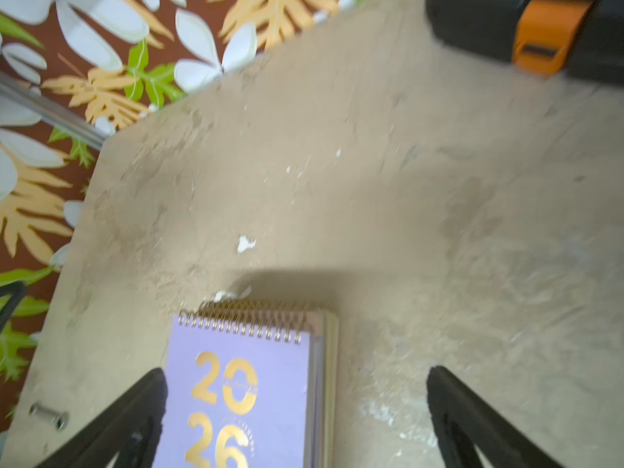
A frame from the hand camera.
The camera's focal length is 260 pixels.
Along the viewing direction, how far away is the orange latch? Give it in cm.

The orange latch appears at a camera distance of 19.1 centimeters.

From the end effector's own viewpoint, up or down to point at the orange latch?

From the wrist cam's viewpoint, getting the tool on the orange latch means going up.

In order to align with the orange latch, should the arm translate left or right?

In the photo, the orange latch is found to the right of the gripper.

